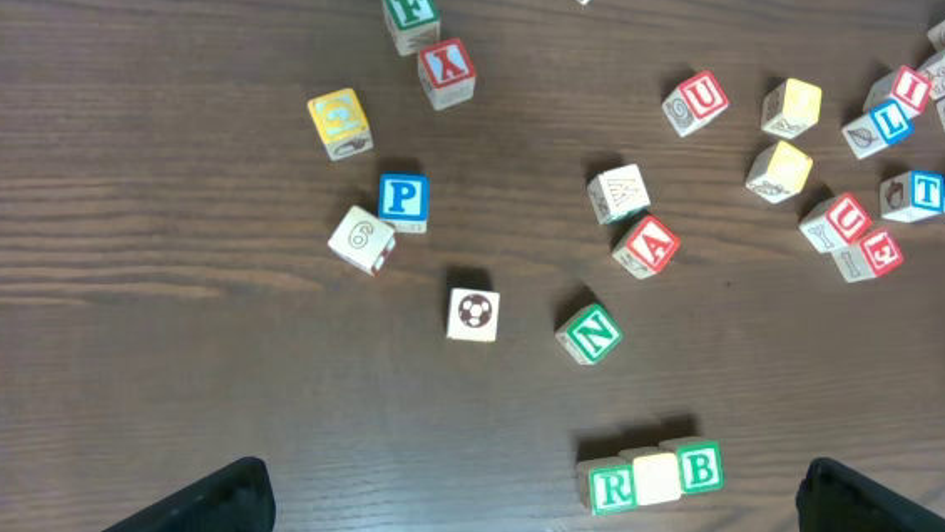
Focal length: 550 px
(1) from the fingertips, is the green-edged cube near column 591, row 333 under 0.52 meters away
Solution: Yes.
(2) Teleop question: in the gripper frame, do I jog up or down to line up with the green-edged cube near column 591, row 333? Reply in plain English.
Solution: In gripper coordinates, pointing straight at the green-edged cube near column 591, row 333 requires the gripper to move down.
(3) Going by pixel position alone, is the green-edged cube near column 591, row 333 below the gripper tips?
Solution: No.
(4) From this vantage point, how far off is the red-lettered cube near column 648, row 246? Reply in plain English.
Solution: The red-lettered cube near column 648, row 246 lies at roughly 0.37 meters from the camera.
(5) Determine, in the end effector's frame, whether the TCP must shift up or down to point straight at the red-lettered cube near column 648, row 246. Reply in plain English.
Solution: To aim directly at the red-lettered cube near column 648, row 246, the end effector must shift, in its own frame, down.
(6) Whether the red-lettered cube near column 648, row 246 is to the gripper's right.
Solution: Yes.
